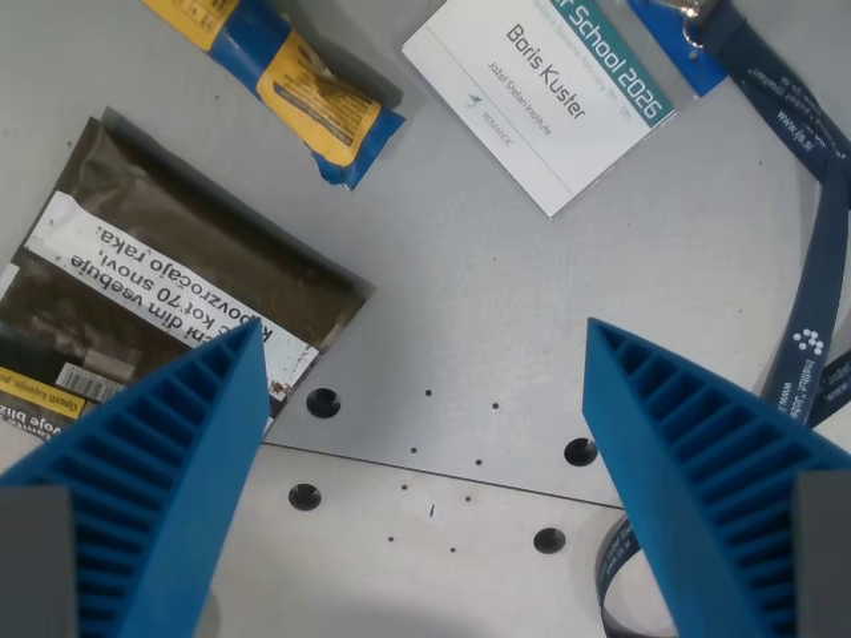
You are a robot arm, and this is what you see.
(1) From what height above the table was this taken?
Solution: 365 mm
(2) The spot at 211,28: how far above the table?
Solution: 33 mm
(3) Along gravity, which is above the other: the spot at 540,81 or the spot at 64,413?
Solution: The spot at 64,413
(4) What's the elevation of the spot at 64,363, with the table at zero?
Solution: 19 mm
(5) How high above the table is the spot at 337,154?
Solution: 30 mm
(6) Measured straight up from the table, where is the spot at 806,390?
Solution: 16 mm
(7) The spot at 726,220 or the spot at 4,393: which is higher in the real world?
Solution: The spot at 4,393
